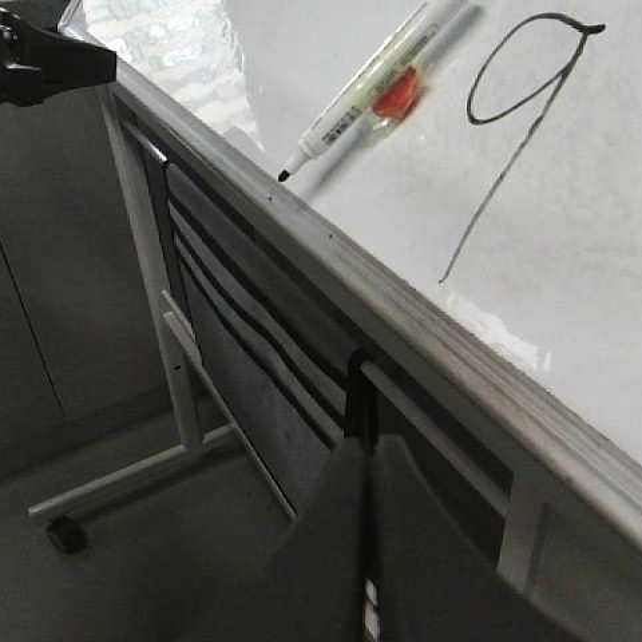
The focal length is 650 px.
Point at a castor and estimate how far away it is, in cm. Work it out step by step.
Pixel: (64, 537)
Endpoints: (55, 518), (78, 552)
Size in the image = sqrt((78 - 55)**2 + (552 - 518)**2) = 41 px
Actual size ~ 7.8 cm
Distance from the camera = focal length * actual size / size in the image = 650 * 7.8 / 41 = 123.7 cm
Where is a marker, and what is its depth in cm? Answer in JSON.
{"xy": [375, 88], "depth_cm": 32.8}
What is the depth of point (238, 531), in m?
1.223
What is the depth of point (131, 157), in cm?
86.6
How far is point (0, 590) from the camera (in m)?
1.169
